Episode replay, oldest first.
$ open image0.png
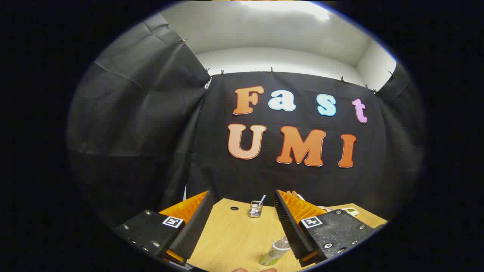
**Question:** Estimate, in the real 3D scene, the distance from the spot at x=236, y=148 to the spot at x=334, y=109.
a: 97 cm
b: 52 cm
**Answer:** a

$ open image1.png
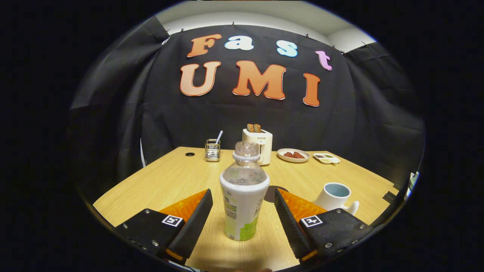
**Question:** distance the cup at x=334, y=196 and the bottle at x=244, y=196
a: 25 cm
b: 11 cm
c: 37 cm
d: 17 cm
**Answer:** d

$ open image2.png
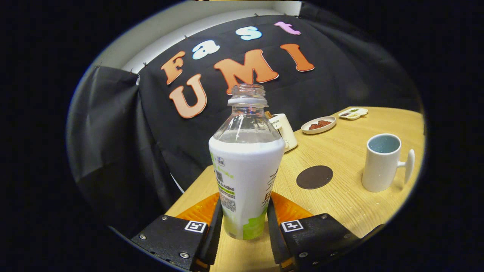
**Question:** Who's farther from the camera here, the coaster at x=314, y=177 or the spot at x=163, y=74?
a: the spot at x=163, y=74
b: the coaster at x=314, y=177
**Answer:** a

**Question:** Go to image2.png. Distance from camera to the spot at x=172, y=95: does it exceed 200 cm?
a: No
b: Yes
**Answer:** a

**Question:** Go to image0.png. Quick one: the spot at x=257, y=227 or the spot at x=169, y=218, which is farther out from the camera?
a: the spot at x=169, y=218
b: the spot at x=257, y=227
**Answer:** b

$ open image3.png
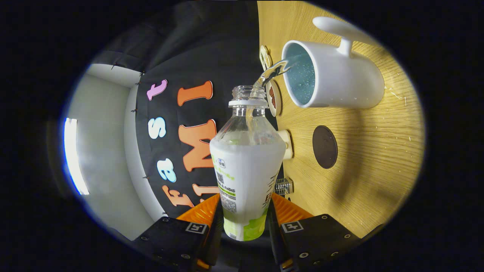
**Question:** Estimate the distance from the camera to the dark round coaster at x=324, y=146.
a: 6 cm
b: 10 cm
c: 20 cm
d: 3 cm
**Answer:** c

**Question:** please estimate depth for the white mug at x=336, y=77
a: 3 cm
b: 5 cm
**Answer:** b

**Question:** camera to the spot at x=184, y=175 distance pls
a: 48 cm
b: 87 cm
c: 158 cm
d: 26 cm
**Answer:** b

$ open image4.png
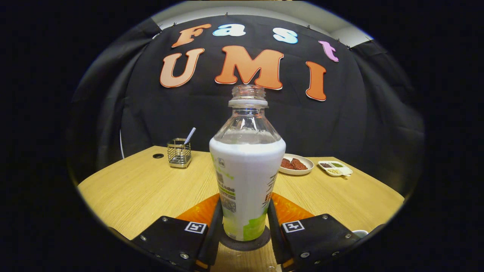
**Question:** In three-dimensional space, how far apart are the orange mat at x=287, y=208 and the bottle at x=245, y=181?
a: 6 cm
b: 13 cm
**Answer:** a

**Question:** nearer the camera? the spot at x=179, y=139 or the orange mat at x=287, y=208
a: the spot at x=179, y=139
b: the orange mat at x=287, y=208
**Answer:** b

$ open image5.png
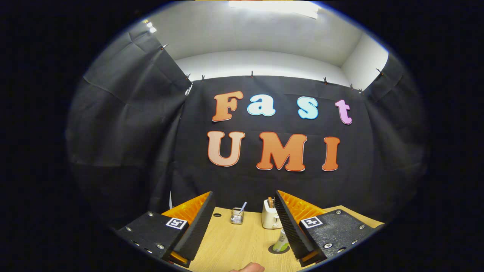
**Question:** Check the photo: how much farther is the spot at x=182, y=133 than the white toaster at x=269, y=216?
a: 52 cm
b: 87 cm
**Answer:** a

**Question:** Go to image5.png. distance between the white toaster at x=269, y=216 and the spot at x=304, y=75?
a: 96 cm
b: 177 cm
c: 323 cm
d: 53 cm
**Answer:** b

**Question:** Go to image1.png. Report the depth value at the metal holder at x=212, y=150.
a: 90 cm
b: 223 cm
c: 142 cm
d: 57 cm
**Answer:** d

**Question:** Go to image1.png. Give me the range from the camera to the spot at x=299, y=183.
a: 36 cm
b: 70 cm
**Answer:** a

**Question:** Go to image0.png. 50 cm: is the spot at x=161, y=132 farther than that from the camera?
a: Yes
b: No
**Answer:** a

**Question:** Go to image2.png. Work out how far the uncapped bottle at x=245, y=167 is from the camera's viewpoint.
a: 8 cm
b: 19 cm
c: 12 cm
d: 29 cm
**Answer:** a

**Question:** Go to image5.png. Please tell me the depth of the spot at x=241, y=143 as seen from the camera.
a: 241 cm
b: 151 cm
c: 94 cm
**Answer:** c

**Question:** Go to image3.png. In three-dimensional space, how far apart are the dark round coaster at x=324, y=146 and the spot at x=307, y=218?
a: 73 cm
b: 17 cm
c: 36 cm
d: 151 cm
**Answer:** b

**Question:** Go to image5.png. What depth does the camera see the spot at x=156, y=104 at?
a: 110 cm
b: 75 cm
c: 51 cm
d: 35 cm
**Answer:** b

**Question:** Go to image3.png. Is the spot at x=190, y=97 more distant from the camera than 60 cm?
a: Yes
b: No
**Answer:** a

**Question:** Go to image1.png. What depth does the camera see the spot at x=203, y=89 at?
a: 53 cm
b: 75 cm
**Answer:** b

